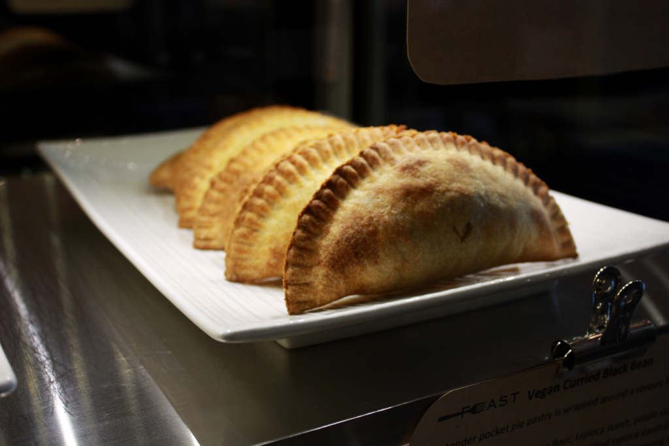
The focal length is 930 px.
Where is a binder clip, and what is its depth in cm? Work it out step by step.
Position in the image: (607, 328)
Endpoints: (561, 379), (639, 281)
Size in pixels = sqrt((639 - 561)^2 + (379 - 281)^2) = 125 px
Real size ≈ 5.6 cm
Distance = focal length * real size / size in pixels = 930 * 5.6 / 125 = 41.7 cm
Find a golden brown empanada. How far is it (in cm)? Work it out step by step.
Position in the image: (420, 220)
Endpoints: (287, 250), (549, 194)
Size in pixels = sqrt((549 - 287)^2 + (250 - 194)^2) = 268 px
Real size ≈ 12.6 cm
Distance = focal length * real size / size in pixels = 930 * 12.6 / 268 = 43.7 cm
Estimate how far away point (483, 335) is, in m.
0.44
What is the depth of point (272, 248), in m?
0.47
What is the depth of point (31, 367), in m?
0.41
